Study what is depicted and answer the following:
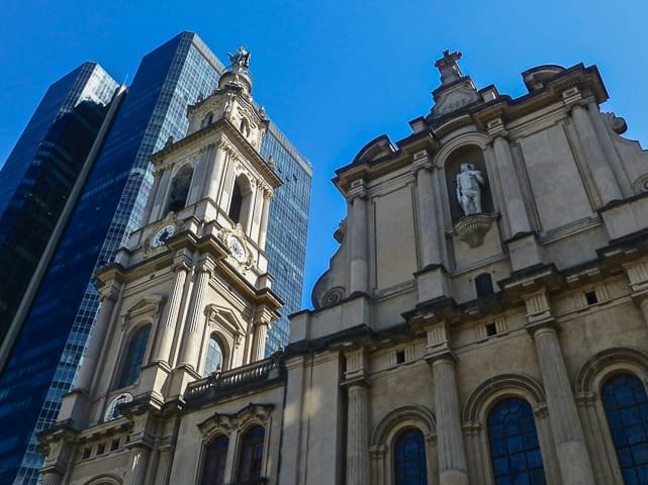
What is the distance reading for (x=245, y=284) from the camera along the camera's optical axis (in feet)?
108

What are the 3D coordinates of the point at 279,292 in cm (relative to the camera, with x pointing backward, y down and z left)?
(-7838, 563, 501)

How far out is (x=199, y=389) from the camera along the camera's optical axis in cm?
2547

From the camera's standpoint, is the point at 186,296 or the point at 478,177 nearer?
the point at 478,177

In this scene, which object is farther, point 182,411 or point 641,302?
point 182,411

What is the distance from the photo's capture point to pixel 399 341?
2084cm

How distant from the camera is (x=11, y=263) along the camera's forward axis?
262ft

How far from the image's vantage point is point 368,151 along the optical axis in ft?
92.1

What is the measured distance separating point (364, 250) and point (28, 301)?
63.5 m

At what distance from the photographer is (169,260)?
31281mm

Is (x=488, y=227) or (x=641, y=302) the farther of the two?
(x=488, y=227)

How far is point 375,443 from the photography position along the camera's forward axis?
19125 millimetres

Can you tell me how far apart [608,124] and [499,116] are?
3.70 meters

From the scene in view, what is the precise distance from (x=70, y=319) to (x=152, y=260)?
4122cm

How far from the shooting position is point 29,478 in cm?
5719

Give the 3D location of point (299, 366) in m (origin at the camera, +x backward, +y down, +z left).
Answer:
(-21.89, 3.89, 0.76)

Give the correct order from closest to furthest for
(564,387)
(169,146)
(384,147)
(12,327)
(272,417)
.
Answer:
(564,387) → (272,417) → (384,147) → (169,146) → (12,327)

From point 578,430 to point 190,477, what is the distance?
12366 millimetres

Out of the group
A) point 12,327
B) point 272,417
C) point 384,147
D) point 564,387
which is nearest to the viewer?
point 564,387

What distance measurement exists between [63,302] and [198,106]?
38.9 metres

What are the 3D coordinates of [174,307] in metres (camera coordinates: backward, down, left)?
(-28.78, 2.70, 6.18)

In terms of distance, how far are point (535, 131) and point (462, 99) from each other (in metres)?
4.77

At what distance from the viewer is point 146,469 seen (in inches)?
932
